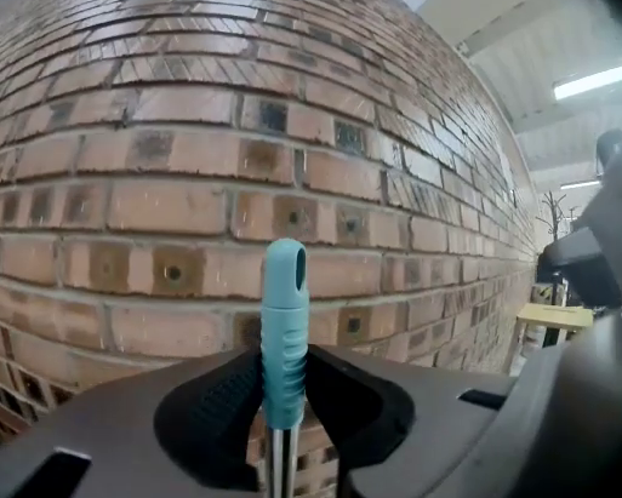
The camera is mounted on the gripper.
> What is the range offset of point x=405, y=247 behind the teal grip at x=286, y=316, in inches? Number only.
6.6
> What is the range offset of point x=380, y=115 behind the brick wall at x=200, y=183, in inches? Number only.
4.0
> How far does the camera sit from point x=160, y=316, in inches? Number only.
5.0
